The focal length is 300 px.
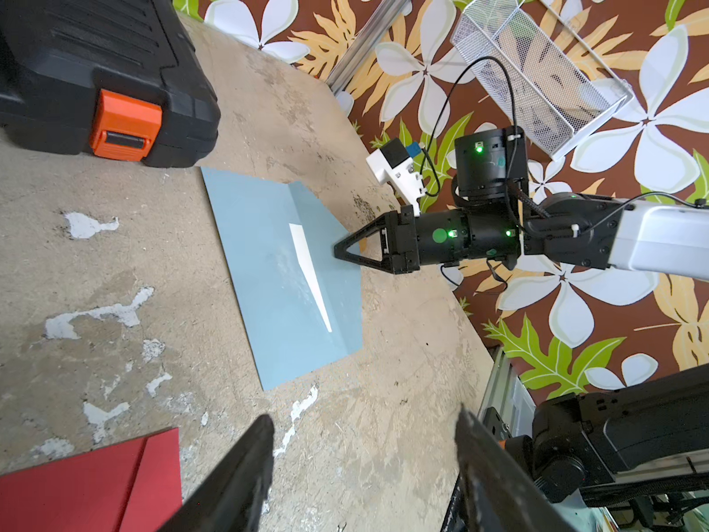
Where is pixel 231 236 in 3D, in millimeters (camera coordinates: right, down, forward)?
(-123, -28, 308)

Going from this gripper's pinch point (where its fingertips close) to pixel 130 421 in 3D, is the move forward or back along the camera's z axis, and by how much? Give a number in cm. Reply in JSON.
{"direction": "forward", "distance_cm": 9.6}

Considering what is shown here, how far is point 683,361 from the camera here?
0.49 meters

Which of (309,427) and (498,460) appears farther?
(309,427)

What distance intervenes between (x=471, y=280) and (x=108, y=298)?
0.64 meters

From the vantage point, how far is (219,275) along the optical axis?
0.28m

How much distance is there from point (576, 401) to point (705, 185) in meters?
0.40

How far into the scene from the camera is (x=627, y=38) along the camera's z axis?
18.05 inches

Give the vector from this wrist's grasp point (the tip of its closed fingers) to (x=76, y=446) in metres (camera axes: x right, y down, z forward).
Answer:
(-0.157, 0.043, 0.077)

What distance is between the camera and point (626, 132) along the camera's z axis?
18.85 inches

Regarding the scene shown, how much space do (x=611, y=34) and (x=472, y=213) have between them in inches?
18.01

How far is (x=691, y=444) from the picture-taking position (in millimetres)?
271

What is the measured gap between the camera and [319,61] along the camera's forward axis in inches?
27.70

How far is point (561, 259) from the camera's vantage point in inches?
10.56

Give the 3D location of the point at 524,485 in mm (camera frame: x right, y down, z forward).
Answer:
(38, 45, 64)

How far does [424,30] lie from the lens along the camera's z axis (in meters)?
0.65

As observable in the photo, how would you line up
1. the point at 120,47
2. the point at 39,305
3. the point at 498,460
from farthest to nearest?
the point at 120,47
the point at 39,305
the point at 498,460

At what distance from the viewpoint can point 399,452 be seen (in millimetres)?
324

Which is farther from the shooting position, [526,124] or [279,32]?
[279,32]

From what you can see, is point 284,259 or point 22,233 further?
point 284,259

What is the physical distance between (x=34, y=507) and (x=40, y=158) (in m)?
0.21

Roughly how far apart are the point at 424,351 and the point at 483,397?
16.0cm

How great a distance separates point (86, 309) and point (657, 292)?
76.3 centimetres

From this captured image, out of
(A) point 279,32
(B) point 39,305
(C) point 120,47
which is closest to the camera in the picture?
(B) point 39,305

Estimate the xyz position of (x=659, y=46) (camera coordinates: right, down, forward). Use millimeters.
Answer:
(481, -324, 439)

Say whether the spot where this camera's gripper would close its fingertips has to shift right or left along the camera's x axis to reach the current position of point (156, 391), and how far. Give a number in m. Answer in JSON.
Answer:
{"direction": "left", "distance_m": 0.137}

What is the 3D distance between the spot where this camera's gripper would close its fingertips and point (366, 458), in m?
0.23
